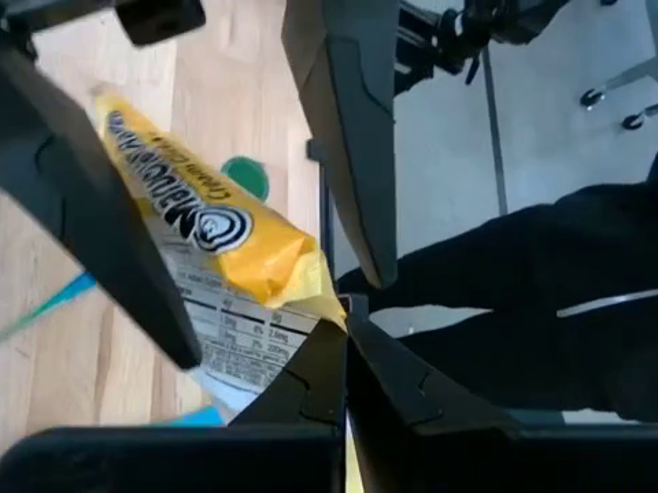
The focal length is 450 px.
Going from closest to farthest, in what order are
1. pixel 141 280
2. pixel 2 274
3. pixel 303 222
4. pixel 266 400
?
pixel 266 400 → pixel 141 280 → pixel 2 274 → pixel 303 222

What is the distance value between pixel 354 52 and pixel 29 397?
367 mm

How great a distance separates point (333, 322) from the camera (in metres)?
0.100

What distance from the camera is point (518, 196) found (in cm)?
252.1

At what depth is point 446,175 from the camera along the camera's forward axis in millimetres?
2180

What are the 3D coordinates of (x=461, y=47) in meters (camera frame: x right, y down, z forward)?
(0.209, -0.317, 0.723)

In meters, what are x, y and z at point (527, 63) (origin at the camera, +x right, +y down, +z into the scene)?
(1.256, -1.167, 2.920)

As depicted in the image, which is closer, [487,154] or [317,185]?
[317,185]

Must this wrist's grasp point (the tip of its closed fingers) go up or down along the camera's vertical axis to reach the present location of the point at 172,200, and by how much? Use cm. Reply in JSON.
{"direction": "up", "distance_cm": 3.1}

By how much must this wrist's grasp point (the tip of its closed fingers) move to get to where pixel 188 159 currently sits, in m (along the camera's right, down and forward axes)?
(-0.040, -0.044, 0.008)

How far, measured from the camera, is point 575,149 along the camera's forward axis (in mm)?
3061

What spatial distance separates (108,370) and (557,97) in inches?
132.85

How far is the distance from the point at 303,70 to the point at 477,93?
266.5 cm

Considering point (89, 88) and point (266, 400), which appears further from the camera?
point (89, 88)

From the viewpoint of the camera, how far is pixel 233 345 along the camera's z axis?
10.2 centimetres

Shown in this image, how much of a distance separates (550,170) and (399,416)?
3.083 meters

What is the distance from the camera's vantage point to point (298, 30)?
0.109 metres

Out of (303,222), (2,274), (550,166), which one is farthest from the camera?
(550,166)

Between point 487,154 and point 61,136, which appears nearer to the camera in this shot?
point 61,136

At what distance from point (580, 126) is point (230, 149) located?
131.35 inches

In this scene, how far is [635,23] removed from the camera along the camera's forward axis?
4155mm

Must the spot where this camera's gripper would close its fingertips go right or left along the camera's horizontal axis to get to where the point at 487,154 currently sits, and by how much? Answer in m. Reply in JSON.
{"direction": "right", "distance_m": 0.836}

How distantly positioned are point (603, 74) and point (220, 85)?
13.083ft

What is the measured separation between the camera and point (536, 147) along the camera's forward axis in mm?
2762

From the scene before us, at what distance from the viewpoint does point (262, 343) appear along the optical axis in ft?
0.329

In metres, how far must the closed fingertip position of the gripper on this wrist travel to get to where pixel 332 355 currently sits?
0.029

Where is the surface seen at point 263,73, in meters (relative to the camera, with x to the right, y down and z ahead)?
(-0.079, -0.209, 0.530)
